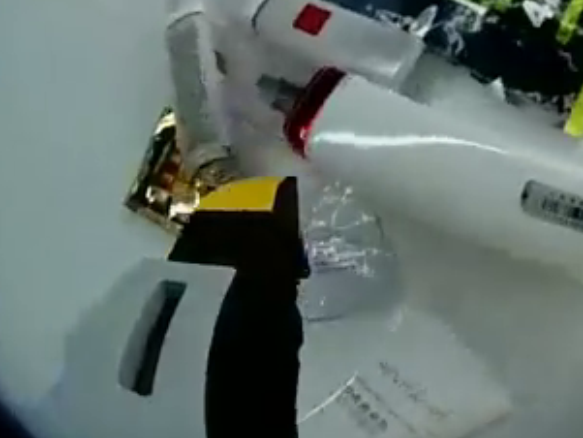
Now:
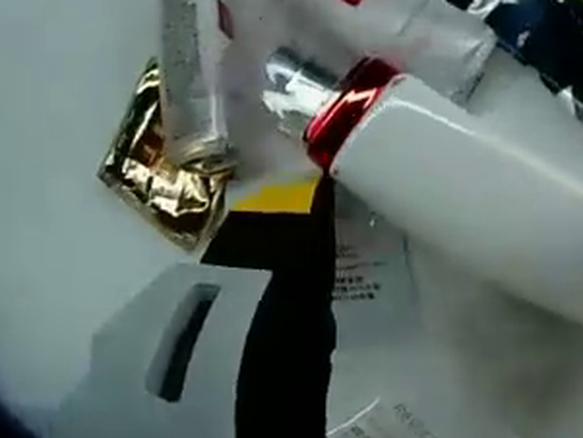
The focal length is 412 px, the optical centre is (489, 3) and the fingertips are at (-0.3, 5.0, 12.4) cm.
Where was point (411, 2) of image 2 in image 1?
[360, 29]
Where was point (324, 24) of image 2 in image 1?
[295, 53]
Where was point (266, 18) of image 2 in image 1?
[252, 57]
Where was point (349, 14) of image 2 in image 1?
[312, 42]
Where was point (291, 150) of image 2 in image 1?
[280, 152]
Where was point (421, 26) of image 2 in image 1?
[369, 44]
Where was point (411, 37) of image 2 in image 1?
[362, 54]
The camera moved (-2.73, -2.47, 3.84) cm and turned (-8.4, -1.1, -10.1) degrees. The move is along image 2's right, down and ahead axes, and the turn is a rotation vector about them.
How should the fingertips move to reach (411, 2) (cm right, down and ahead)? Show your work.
Match in image 1: (360, 29)
Lens distortion: small
Without the rotation = (360, 29) rotated by (8.4, 1.1, 10.1) degrees = (371, -54)
Shift in y = -54 - 2 = -56 px
Pixels from centre = -54 - 3 = -57 px
Depth = (focal length × move down - pixels from centre × move ahead) / shift = (412 × (-2.47) - (-57) × 3.84) / (-56) = (-1017.64 - (-218.88)) / (-56) = -798.76 / (-56) = 14.3 cm
Right of the camera = (x - centre x) × depth / focal length = (411 - 489) × 14.3 / 412 = -2.7 cm
Down from the camera = (y - centre y) × depth / focal length = (2 - 3) × 14.3 / 412 = 0.0 cm
From the fingertips = (right, down, depth) - fingertips = (-2.7, 0.0, 14.3) - (-0.3, 5.0, 12.4) = (-2.4, -5.0, 1.9) cm
Between the fingers? no
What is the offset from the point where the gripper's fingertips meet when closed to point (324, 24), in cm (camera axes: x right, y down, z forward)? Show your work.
Match in image 1: (295, 53)
Lens distortion: large, but it has little effect on this depth
Without the rotation = (295, 53) rotated by (8.4, 1.1, 10.1) degrees = (304, -41)
Shift in y = -41 - 24 = -65 px
Pixels from centre = -41 - 3 = -44 px
Depth = (focal length × move down - pixels from centre × move ahead) / shift = (412 × (-2.47) - (-44) × 3.84) / (-65) = (-1017.64 - (-168.96)) / (-65) = -848.68 / (-65) = 13.1 cm
Right of the camera ≈ -5.6 cm
Down from the camera ≈ 0.7 cm
From the fingertips = (right, down, depth) - fingertips = (-5.6, 0.7, 13.1) - (-0.3, 5.0, 12.4) = (-5.3, -4.3, 0.7) cm
Between the fingers? no
